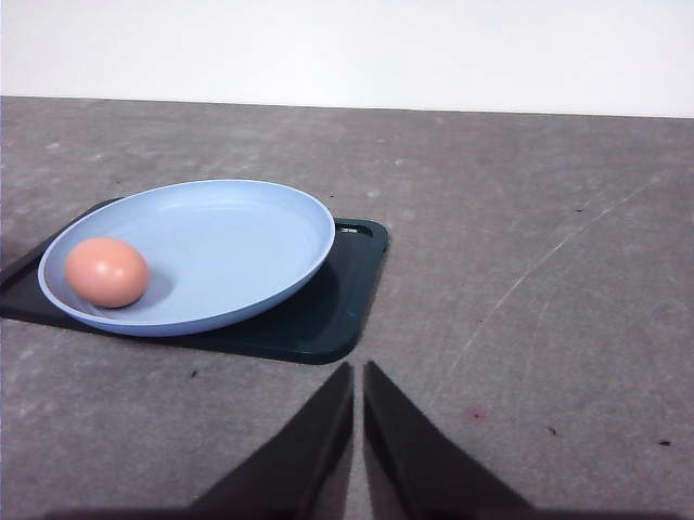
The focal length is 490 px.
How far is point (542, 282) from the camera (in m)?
0.352
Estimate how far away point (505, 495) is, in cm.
6.9
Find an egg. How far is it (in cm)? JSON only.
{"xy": [106, 271], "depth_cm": 29.8}
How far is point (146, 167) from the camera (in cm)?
54.0
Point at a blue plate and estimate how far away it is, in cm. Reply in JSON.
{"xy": [230, 248], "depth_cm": 37.9}
